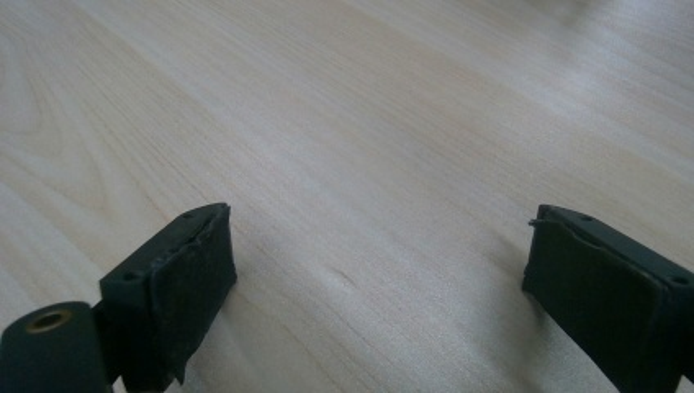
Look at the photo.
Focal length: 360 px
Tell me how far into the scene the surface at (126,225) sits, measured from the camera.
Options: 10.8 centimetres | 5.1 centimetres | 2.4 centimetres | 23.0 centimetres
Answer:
10.8 centimetres
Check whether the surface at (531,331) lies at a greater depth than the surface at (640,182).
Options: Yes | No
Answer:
No
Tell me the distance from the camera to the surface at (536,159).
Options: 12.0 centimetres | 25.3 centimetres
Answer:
12.0 centimetres
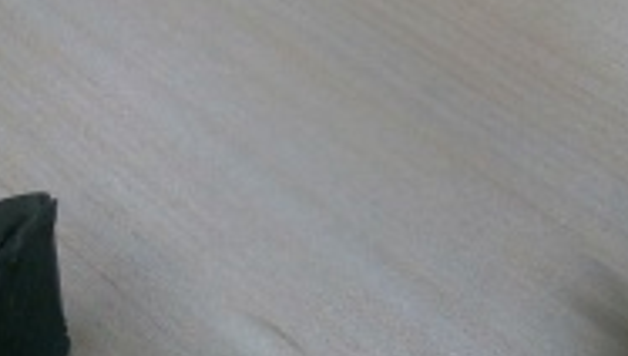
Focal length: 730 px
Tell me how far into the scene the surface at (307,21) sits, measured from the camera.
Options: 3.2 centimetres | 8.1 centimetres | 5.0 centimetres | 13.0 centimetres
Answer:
13.0 centimetres
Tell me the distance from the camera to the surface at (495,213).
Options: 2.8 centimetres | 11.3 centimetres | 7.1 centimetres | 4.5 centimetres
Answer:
11.3 centimetres
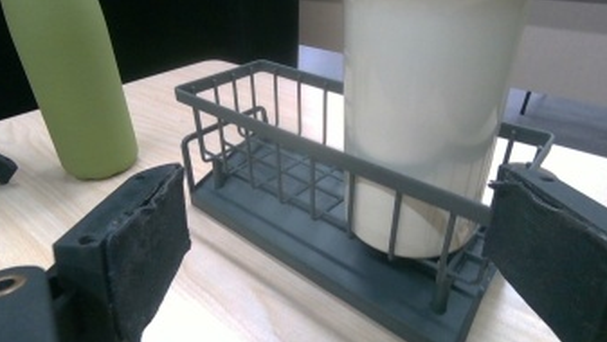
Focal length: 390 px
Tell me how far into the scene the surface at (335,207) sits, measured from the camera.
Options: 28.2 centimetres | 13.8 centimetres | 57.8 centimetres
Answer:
28.2 centimetres
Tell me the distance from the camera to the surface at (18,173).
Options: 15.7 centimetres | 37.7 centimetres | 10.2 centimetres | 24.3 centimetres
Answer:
37.7 centimetres
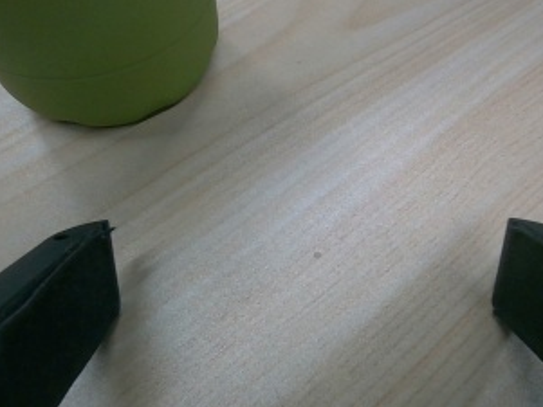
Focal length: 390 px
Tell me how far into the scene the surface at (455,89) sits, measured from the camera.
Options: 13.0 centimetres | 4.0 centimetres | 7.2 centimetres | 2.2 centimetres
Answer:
13.0 centimetres
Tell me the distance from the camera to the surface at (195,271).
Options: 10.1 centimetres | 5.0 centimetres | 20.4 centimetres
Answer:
10.1 centimetres
